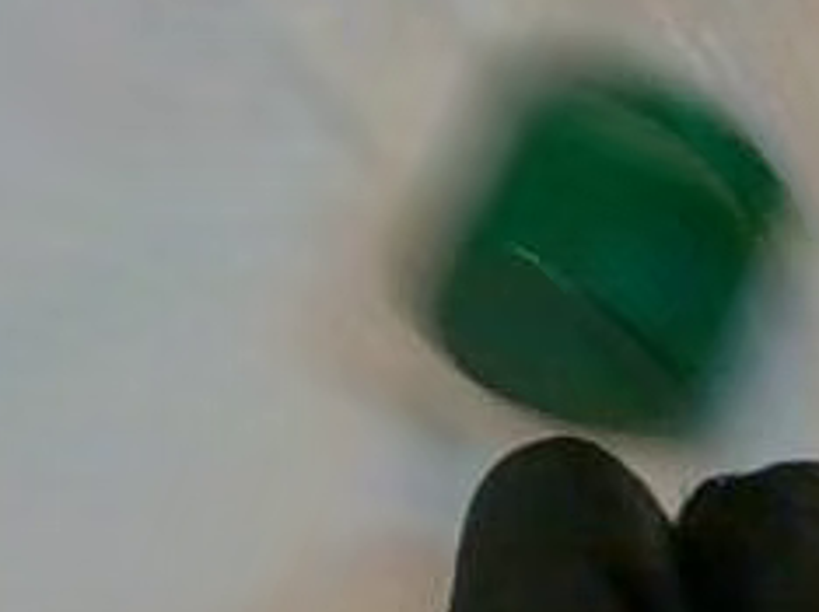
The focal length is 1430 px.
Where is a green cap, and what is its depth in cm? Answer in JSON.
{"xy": [607, 257], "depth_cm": 11.8}
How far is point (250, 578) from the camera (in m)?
0.122
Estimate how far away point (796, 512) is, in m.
0.089
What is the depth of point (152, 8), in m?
0.156
